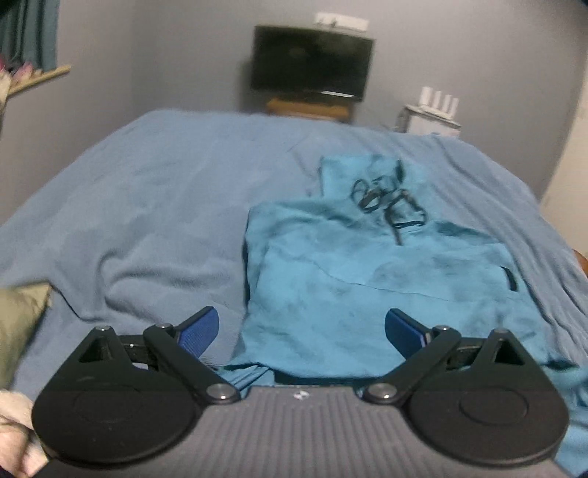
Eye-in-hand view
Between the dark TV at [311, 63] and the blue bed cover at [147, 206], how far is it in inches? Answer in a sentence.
The Euclidean distance from the blue bed cover at [147, 206] to the dark TV at [311, 63] measures 59.8 inches.

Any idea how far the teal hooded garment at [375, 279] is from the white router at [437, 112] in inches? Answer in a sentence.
distance from the teal hooded garment at [375, 279] to the white router at [437, 112] is roughly 70.1 inches

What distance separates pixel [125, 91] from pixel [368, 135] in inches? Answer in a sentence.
The segment joining pixel [125, 91] and pixel [368, 135] has a length of 79.2 inches.

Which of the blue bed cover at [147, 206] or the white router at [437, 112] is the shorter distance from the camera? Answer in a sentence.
In the depth comparison of the blue bed cover at [147, 206] and the white router at [437, 112], the closer one is the blue bed cover.

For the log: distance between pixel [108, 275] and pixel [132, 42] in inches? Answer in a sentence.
From pixel [108, 275] to pixel [132, 42] it is 90.4 inches.

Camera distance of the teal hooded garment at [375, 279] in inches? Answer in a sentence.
In camera coordinates, the teal hooded garment at [375, 279] has a depth of 17.6 inches.

